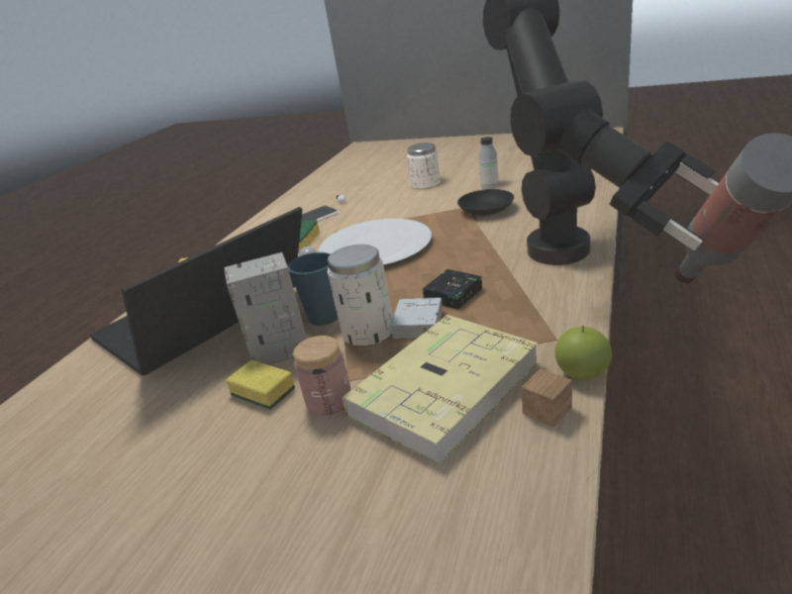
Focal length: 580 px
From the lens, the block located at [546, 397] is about seventy-one centimetres away.
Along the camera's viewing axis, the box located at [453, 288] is one hundred one centimetres out.
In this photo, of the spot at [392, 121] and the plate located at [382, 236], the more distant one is the spot at [392, 121].
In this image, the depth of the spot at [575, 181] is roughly one hundred three centimetres.
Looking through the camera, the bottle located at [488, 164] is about one hundred forty-six centimetres away.
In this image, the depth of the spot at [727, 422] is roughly one hundred fifty centimetres.
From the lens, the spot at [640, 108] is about four hundred twenty-eight centimetres away.
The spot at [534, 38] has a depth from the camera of ninety-two centimetres.
